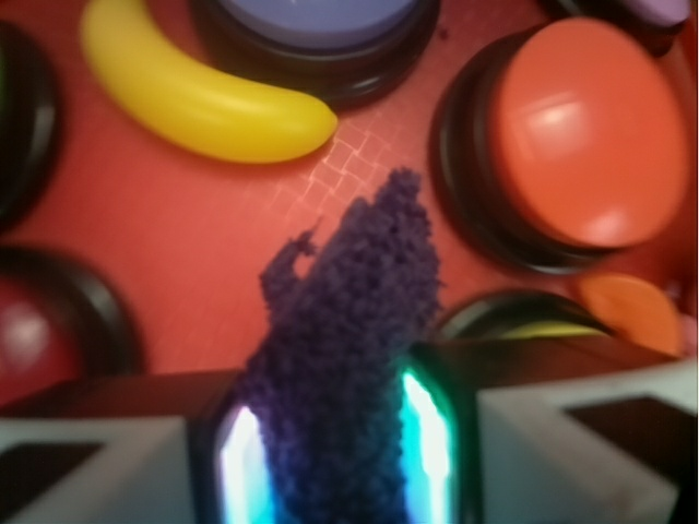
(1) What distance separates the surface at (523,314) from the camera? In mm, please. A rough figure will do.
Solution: 110
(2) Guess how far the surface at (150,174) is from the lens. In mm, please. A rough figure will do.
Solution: 121
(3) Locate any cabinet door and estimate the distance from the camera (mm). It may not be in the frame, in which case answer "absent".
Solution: absent
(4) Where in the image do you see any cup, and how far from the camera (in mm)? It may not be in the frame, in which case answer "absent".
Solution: absent
